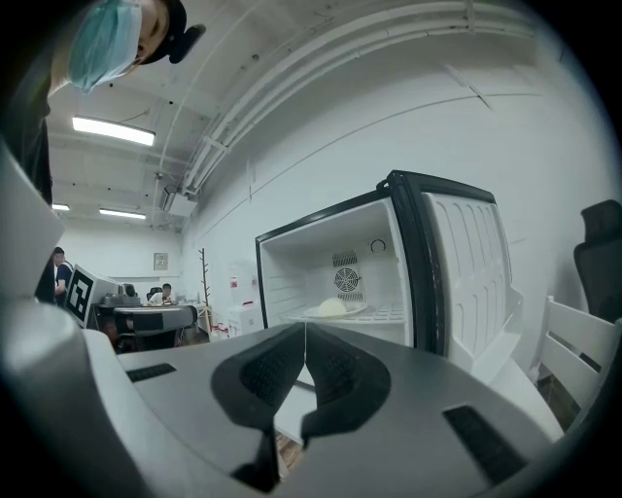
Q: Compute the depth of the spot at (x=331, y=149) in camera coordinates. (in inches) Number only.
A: 43
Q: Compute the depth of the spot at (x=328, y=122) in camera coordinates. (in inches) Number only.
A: 44
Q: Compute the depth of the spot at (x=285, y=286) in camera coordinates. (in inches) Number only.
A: 19
